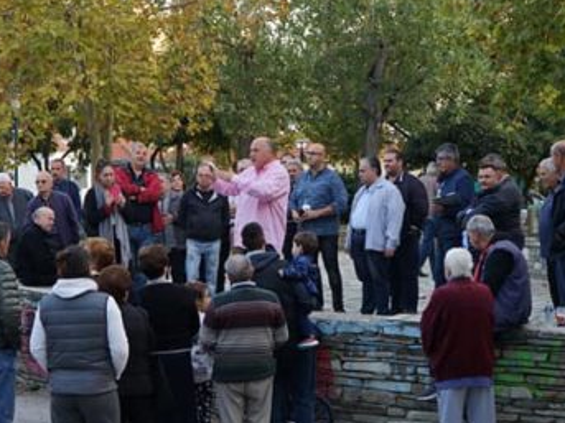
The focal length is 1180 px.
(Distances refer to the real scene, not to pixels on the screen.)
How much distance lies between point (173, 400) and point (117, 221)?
5.10 meters

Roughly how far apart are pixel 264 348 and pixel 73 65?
10213mm

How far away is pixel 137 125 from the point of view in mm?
22647

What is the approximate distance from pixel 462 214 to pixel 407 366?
2.38 metres

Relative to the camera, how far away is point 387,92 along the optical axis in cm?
3778

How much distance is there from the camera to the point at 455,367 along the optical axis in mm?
8389

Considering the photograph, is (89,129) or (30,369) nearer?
(30,369)

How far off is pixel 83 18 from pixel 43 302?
1064cm

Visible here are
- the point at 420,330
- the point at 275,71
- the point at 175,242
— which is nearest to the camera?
the point at 420,330

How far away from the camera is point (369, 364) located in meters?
10.2

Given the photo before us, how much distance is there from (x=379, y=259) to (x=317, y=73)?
26127 mm

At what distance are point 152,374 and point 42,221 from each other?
4.31 metres

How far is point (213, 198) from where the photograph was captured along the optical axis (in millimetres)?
13031

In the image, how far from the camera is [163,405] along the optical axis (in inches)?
328

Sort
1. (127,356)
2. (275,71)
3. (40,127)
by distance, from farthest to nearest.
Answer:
(275,71), (40,127), (127,356)

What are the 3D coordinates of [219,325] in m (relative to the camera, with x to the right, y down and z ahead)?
(-0.45, 0.82, 8.43)

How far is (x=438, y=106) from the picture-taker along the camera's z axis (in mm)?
40125

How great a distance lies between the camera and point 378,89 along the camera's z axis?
3752cm

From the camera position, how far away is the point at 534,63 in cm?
1589

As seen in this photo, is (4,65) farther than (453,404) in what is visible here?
Yes

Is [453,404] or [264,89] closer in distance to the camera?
[453,404]

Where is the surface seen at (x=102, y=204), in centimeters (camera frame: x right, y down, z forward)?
(-206, -8, 1349)

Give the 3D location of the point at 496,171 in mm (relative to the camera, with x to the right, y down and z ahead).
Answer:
(1951, -357, 10916)
